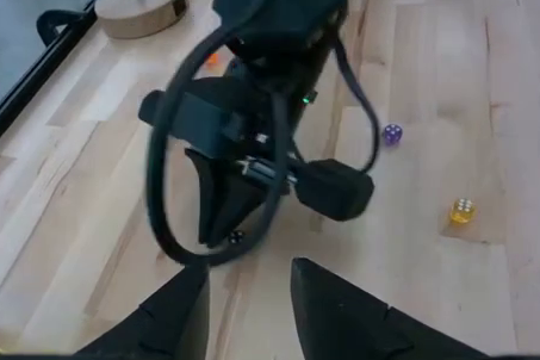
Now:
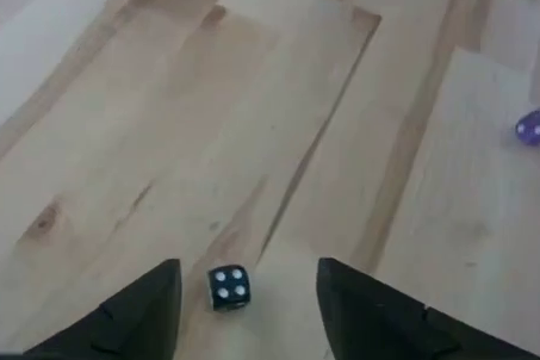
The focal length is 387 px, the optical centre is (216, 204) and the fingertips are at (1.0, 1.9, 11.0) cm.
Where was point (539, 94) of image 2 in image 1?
[392, 114]
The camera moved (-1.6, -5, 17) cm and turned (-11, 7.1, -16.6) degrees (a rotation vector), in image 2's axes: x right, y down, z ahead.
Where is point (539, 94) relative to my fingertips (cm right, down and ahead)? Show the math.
Same point in image 1: (392, 114)
Lens distortion: small
With the camera's turn undone = (392, 114) rotated by (11, -7.1, 16.6) degrees = (373, 88)
Shift in x = 373 - 539 = -166 px
Pixels from centre = 373 - 216 = 157 px
Depth = (focal length * move right - pixels from centre * move ahead) / shift = (387 * (-1.6) - 157 * 17) / (-166) = (-619.2 - 2669) / (-166) = -3288.2 / (-166) = 19.8 cm
Right of the camera ~ 16.7 cm
Down from the camera ~ -5.7 cm
Offset = (right, down, depth) - fingertips = (16.7, -5.7, 19.8) - (1.0, 1.9, 11.0) = (15.7, -7.6, 8.8) cm
Is that point where the fingertips would close? no
